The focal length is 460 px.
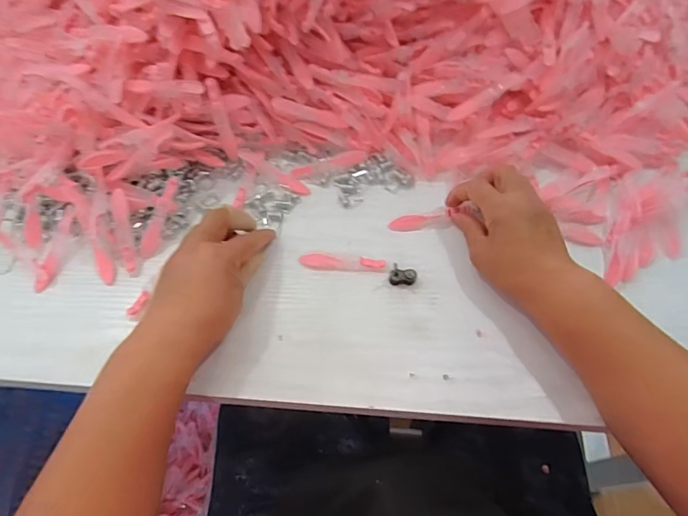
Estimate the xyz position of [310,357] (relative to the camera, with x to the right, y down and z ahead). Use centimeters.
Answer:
(-2.8, 8.2, 37.5)

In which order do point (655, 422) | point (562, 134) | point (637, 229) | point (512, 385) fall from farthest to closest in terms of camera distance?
point (562, 134) → point (637, 229) → point (512, 385) → point (655, 422)

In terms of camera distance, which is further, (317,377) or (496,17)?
(496,17)

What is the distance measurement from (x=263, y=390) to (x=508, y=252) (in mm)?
228

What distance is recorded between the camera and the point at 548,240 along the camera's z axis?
1.208 ft

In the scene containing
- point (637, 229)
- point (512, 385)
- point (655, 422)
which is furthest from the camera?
point (637, 229)

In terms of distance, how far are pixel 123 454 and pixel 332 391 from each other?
151 millimetres

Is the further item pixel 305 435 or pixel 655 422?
pixel 305 435

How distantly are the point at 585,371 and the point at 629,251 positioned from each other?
13.5 centimetres

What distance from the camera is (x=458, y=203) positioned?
0.427 m

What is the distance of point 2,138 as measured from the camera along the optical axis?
1.479 ft

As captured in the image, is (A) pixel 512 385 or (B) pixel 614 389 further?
(A) pixel 512 385

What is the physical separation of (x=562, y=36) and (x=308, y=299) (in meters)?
0.371

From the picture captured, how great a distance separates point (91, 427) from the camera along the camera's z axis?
0.284 metres

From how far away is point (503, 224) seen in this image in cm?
37.9

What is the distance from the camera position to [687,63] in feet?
1.574

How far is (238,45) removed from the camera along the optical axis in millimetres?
408

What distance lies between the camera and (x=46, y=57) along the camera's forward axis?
17.94 inches

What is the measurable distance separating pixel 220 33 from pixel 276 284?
234mm

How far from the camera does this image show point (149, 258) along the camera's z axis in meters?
0.422

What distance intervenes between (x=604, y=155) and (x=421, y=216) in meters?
0.197

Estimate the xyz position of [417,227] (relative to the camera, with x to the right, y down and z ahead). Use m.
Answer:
(0.070, -0.029, 0.435)

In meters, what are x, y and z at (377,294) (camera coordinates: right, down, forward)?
(0.030, 0.032, 0.399)
